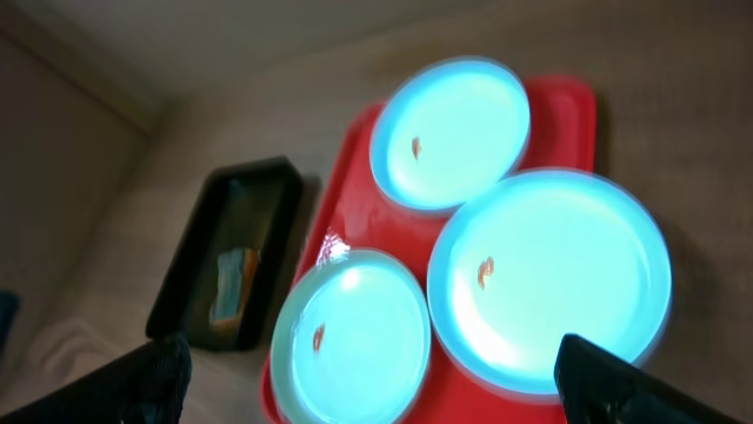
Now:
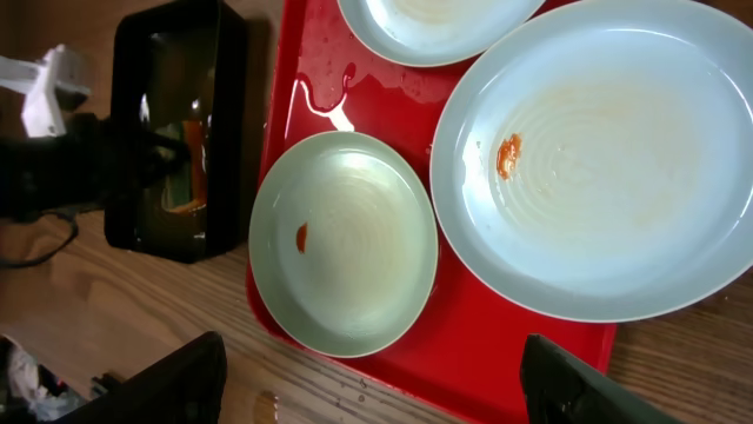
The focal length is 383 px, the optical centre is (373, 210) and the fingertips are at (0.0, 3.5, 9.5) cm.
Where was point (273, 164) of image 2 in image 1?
[305, 274]
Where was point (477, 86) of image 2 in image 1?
[463, 223]
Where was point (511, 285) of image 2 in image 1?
[486, 370]
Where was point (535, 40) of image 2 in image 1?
[503, 195]
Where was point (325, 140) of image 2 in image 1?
[350, 257]
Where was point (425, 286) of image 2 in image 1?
[417, 376]
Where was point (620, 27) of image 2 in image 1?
[557, 193]
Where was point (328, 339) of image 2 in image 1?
out of view
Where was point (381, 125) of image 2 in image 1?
[393, 250]
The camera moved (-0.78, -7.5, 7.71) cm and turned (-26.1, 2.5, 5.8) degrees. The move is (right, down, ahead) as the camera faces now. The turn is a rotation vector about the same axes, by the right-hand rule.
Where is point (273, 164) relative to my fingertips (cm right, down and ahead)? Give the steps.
Match in image 1: (305, 274)
Lens distortion: small
With the camera's turn undone = (305, 274) rotated by (26.1, -2.5, -5.8) degrees = (283, 104)
Disparity in y = 104 − 164 = -60 px
Pixels from centre = 104 − 210 = -106 px
Depth = (focal length × move down − pixels from centre × move ahead) / disparity = (383 × (-7.5) − (-106) × 7.71) / (-60) = (-2872.5 − (-817.26)) / (-60) = -2055.24 / (-60) = 34.3 cm
Right of the camera = (x − centre x) × depth / focal length = (273 − 373) × 34.3 / 383 = -9.0 cm
Down from the camera = (y − centre y) × depth / focal length = (164 − 210) × 34.3 / 383 = -4.1 cm
From the fingertips = (right, down, depth) − fingertips = (-9.0, -4.1, 34.3) − (0.0, 3.5, 9.5) = (-9.0, -7.6, 24.8) cm
If I closed now, would that point be between the fingertips? no
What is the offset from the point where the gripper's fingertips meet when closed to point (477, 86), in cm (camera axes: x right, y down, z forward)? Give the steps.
Match in image 1: (463, 223)
Lens distortion: small
With the camera's turn undone = (463, 223) rotated by (26.1, -2.5, -5.8) degrees = (445, 30)
Disparity in y = 30 − 86 = -56 px
Pixels from centre = 30 − 210 = -180 px
Depth = (focal length × move down − pixels from centre × move ahead) / disparity = (383 × (-7.5) − (-180) × 7.71) / (-56) = (-2872.5 − (-1387.8)) / (-56) = -1484.7 / (-56) = 26.5 cm
Right of the camera = (x − centre x) × depth / focal length = (477 − 373) × 26.5 / 383 = 7.2 cm
Down from the camera = (y − centre y) × depth / focal length = (86 − 210) × 26.5 / 383 = -8.6 cm
From the fingertips = (right, down, depth) − fingertips = (7.2, -8.6, 26.5) − (0.0, 3.5, 9.5) = (7.2, -12.1, 17.0) cm
If I closed now, would that point be between the fingertips? no
